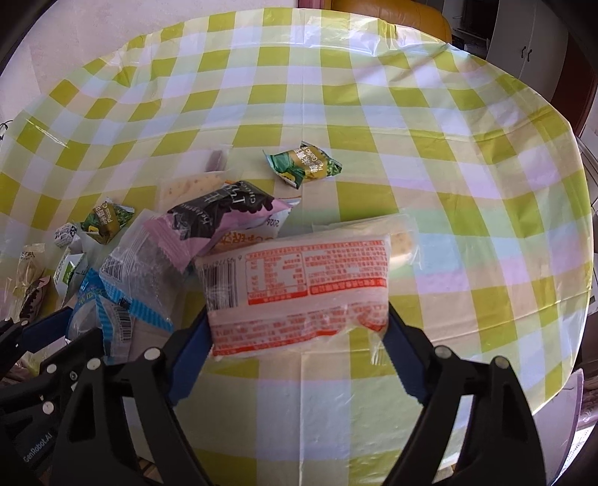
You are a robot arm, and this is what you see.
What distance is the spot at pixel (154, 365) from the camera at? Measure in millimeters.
62
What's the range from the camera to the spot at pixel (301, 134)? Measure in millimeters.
251
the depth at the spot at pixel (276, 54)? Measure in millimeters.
310
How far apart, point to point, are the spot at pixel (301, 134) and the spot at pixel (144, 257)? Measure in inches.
8.5
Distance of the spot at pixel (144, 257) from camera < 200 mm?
yes
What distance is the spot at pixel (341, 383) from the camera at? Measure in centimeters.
12.2
